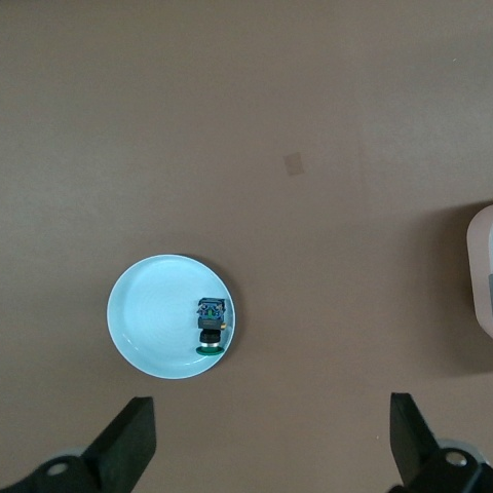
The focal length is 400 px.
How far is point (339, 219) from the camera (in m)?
0.571
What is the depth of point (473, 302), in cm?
57.0
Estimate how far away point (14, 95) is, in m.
0.550
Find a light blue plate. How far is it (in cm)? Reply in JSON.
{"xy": [156, 295], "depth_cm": 58.2}
